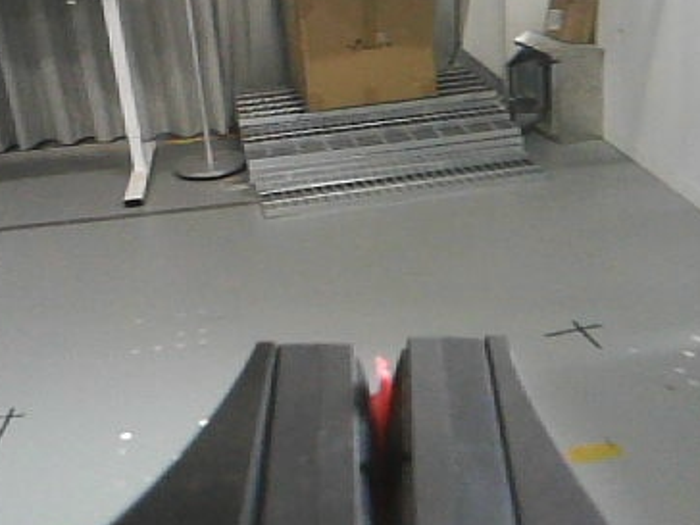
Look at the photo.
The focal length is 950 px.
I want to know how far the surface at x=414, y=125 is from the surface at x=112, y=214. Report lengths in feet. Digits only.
3.5
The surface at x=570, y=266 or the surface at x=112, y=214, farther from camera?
surface at x=112, y=214
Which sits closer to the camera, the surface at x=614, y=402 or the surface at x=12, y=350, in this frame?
surface at x=614, y=402
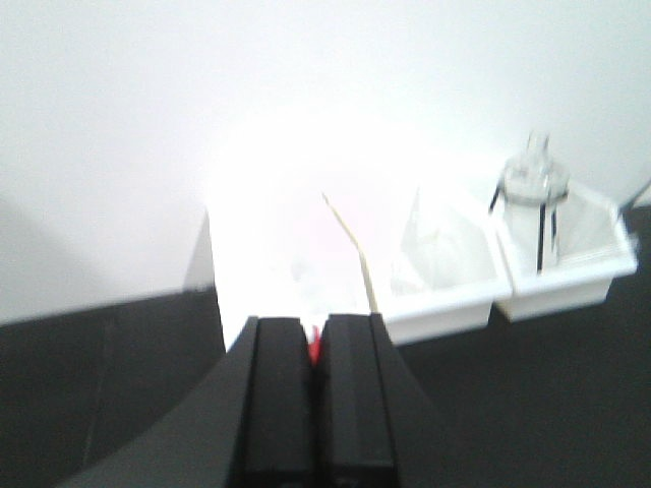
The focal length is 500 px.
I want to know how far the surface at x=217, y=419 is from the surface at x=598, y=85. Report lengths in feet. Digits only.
2.7
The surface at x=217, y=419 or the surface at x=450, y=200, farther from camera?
surface at x=450, y=200
